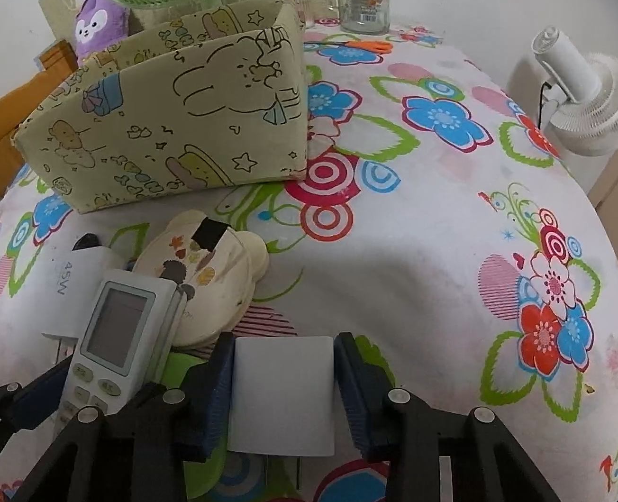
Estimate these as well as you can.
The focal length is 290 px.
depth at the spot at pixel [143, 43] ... 0.193 metres
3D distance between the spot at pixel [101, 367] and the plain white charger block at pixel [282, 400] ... 0.081 metres
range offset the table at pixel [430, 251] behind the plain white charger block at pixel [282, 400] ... 0.050 metres
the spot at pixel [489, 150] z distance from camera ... 0.191 metres
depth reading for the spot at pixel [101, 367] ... 0.096 metres
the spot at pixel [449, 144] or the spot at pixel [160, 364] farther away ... The spot at pixel [449, 144]
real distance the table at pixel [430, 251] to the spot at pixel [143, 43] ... 0.301 metres
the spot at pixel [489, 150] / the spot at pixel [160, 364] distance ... 0.261 metres
